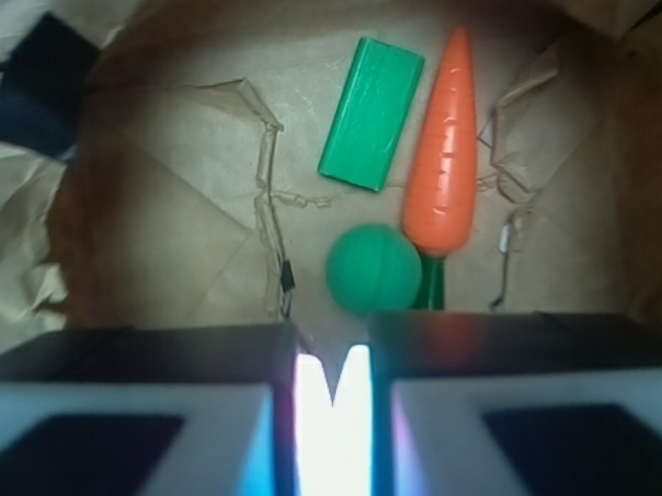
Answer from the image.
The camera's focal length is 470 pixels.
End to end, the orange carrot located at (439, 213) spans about 10 cm.
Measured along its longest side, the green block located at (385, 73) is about 6 cm.
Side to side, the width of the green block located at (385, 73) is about 3 cm.
